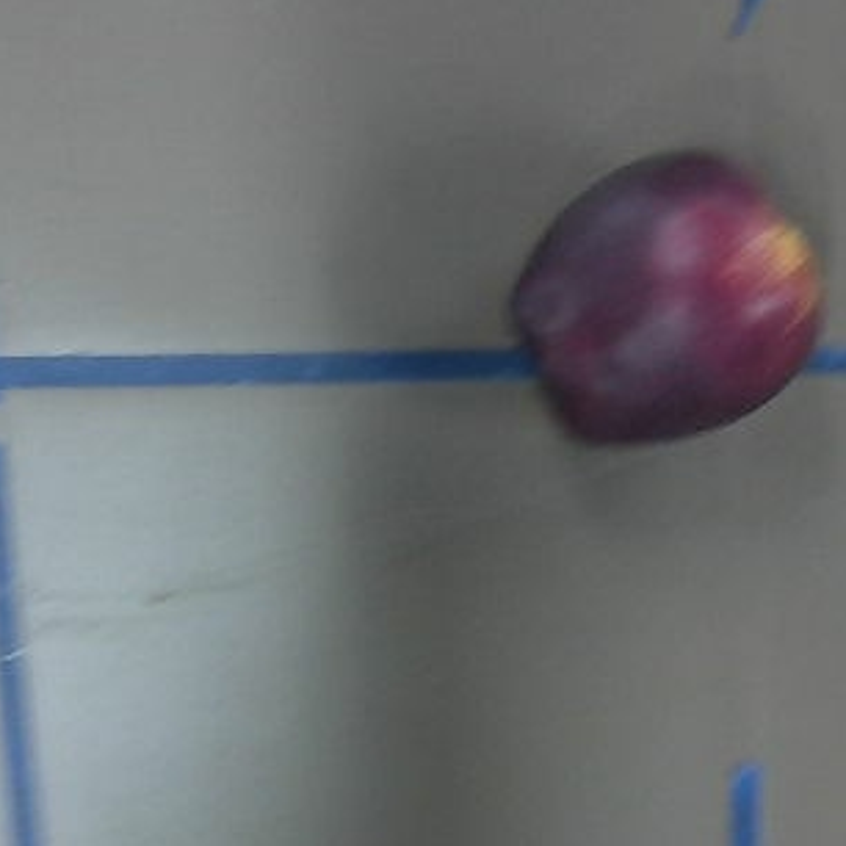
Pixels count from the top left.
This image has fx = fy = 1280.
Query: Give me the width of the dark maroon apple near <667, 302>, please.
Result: About 3.4 in.
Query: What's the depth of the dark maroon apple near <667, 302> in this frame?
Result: About 14.7 in.
